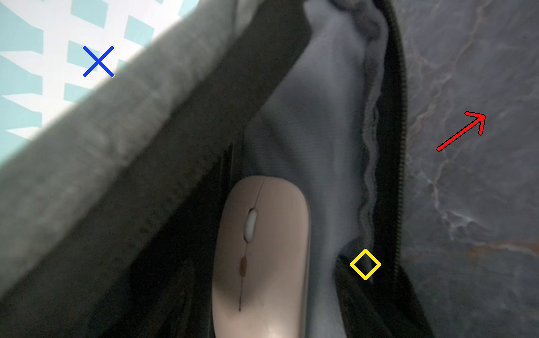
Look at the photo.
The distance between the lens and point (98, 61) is 10.9 inches.
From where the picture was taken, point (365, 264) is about 3.1 inches away.
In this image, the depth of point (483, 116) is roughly 2.8 inches.
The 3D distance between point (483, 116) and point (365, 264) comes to 2.7 inches.
